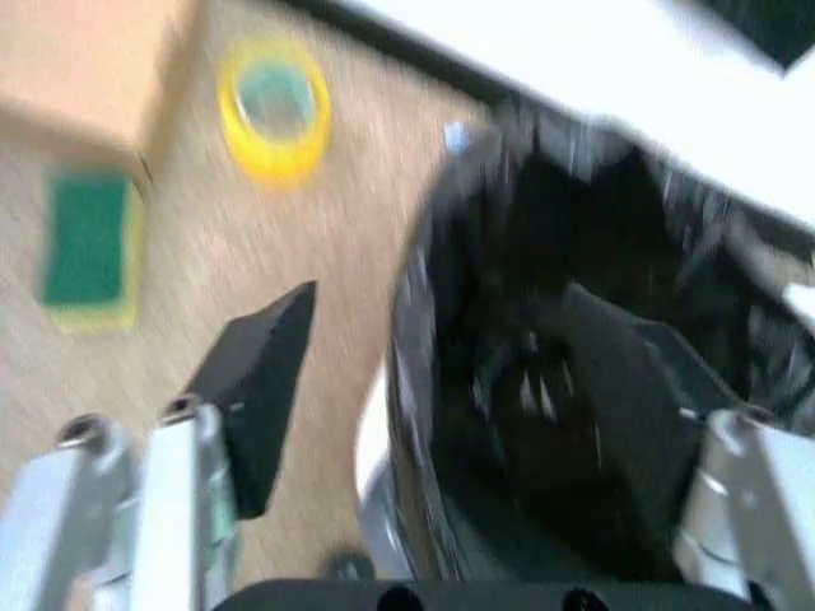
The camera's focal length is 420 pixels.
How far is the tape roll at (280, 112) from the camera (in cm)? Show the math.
Actual span ~ 12.1 cm
Endpoints: (222, 112), (330, 112)
Apparent span = 330 - 222 = 108 px
Distance from the camera = focal length * actual span / apparent span = 420 * 12.1 / 108 = 47.1 cm
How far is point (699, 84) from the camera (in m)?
0.50
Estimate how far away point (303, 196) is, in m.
0.50
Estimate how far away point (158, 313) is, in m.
0.41
